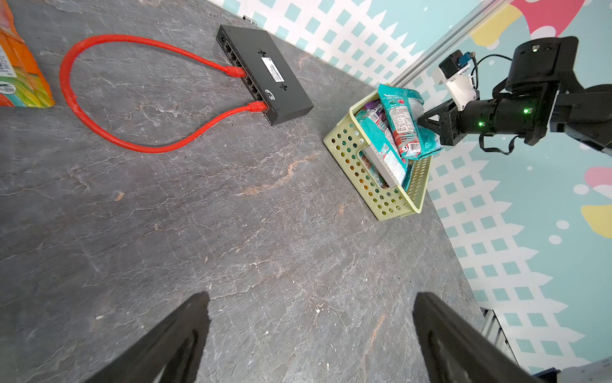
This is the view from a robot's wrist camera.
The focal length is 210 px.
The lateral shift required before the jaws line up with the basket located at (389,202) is 5.8 inches to the right.
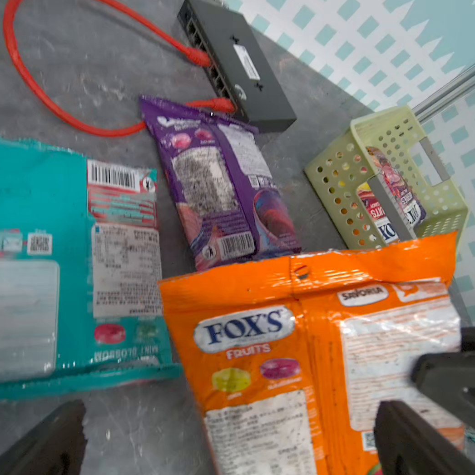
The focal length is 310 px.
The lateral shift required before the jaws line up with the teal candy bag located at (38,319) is 4.0 inches to the left.
